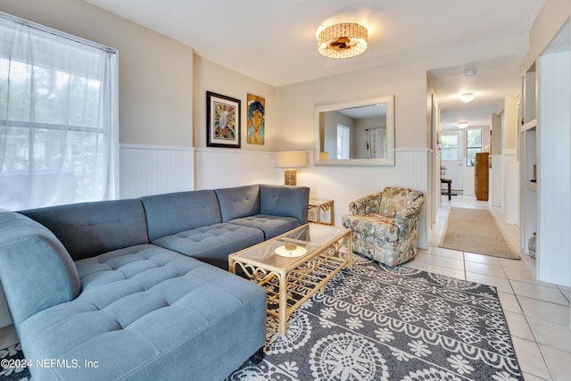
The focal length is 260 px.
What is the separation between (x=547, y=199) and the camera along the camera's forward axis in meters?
2.22

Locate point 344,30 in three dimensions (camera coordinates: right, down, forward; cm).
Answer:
(53, -142, 234)

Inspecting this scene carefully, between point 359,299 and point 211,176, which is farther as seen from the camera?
point 211,176

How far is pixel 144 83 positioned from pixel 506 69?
4225 mm

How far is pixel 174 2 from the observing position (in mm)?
2172

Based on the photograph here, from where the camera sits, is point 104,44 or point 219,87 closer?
point 104,44

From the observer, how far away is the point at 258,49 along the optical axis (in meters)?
3.05

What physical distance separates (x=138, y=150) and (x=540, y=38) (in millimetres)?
3765

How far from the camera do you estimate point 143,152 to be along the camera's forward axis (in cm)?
261

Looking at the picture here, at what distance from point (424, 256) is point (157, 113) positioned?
3334 mm

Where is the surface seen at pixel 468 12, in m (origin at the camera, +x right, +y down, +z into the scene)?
(1.62, -1.57, 2.33)

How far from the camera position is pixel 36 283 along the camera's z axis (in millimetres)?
1137

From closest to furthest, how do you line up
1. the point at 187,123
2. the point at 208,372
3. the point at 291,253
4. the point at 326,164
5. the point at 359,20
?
the point at 208,372 → the point at 291,253 → the point at 359,20 → the point at 187,123 → the point at 326,164

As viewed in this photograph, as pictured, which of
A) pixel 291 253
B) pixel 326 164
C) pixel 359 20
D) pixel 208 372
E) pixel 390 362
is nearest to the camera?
pixel 208 372

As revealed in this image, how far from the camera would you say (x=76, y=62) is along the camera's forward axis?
2.08m

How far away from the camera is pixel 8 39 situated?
69.6 inches

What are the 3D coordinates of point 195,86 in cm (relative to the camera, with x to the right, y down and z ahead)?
(-110, -129, 324)

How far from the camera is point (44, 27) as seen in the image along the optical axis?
1894 millimetres

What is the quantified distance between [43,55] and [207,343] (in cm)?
230

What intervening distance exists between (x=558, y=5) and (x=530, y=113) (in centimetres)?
108

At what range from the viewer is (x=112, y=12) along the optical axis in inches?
90.9

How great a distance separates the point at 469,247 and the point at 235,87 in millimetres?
3748

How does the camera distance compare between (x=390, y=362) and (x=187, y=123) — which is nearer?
(x=390, y=362)
